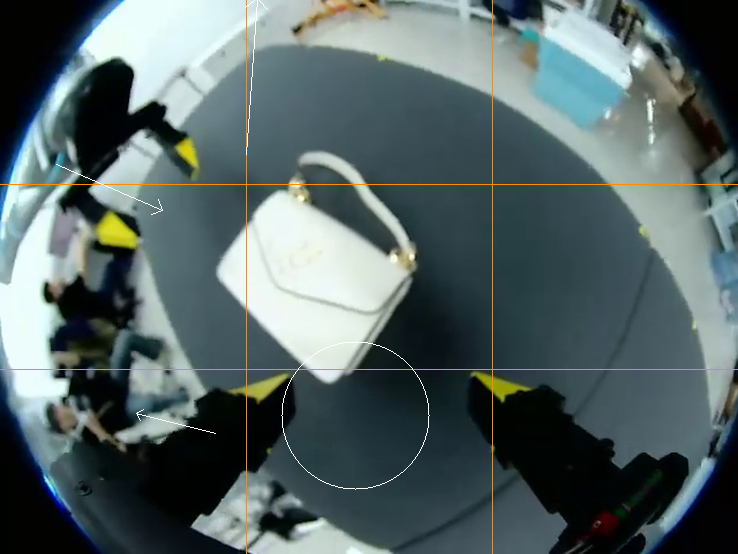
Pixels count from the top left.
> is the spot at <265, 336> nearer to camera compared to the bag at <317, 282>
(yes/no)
no
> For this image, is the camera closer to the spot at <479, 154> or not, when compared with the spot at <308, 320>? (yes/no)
no
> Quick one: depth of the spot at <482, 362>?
9.7 in
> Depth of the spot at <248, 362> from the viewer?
11.9 in
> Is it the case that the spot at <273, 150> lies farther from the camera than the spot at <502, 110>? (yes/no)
yes
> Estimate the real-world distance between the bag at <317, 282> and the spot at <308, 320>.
1.5 in
